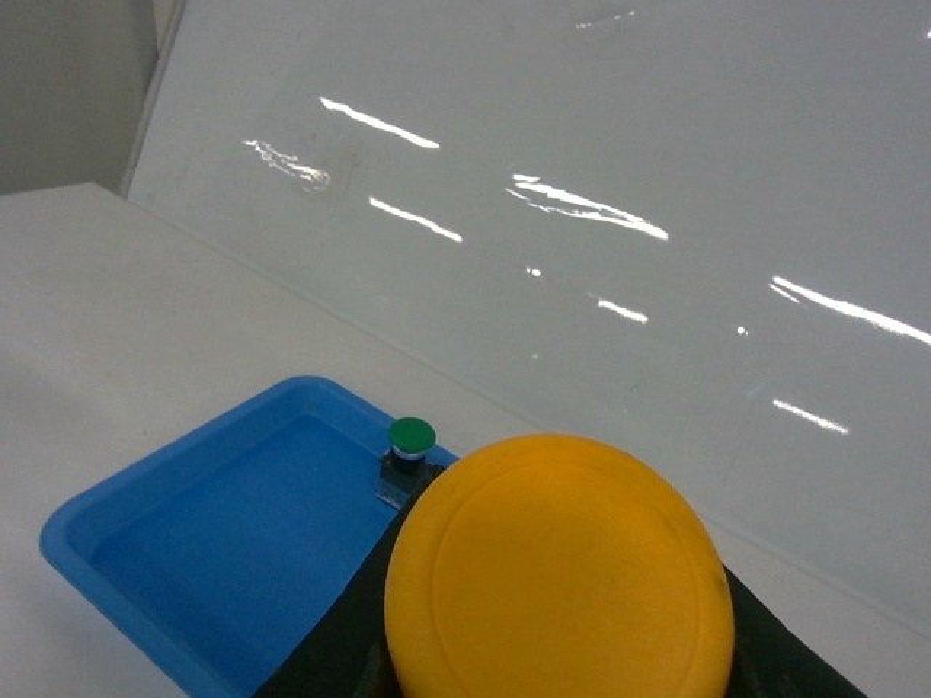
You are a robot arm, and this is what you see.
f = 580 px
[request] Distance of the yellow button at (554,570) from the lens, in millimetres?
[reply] 66 millimetres
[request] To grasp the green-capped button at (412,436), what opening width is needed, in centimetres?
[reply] 4 centimetres
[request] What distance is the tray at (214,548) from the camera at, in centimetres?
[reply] 42 centimetres
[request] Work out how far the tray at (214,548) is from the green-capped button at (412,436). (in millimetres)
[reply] 163 millimetres
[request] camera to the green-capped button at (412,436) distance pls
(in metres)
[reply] 0.45 metres
